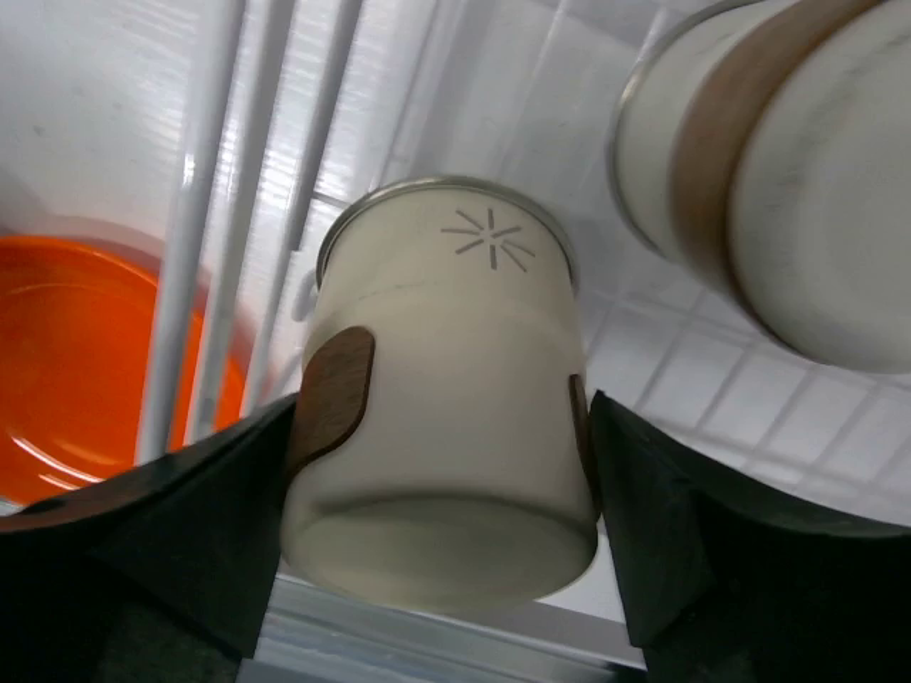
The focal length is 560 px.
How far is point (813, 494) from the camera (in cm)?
27.5
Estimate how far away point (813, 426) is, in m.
0.258
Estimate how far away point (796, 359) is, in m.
0.243
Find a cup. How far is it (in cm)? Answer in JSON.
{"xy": [441, 473], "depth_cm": 10.1}
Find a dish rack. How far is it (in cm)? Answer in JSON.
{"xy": [498, 91], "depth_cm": 20.2}
